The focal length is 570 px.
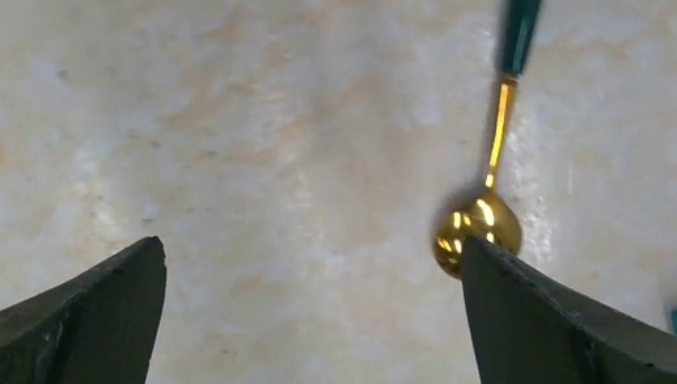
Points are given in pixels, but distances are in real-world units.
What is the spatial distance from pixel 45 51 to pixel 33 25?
0.013m

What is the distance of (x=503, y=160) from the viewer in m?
0.266

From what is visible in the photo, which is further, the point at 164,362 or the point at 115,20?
the point at 164,362

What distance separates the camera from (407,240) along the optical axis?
281mm

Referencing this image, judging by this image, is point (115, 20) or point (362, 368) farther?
point (362, 368)

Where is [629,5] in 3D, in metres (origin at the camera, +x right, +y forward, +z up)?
(0.126, 0.243, 0.081)

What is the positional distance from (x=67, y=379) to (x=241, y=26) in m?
0.201

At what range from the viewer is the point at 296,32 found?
25.8 centimetres

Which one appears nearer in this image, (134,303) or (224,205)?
(134,303)

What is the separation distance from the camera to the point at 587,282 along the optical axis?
27.9 centimetres

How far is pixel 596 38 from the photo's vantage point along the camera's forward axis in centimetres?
24.8

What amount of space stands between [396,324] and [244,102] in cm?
13.6

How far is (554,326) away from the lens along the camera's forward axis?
0.091m

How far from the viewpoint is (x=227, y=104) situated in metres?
0.270

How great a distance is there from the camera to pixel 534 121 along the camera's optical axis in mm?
260

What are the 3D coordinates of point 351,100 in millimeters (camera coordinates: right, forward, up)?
(6, 265, 43)

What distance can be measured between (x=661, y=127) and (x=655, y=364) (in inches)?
8.71
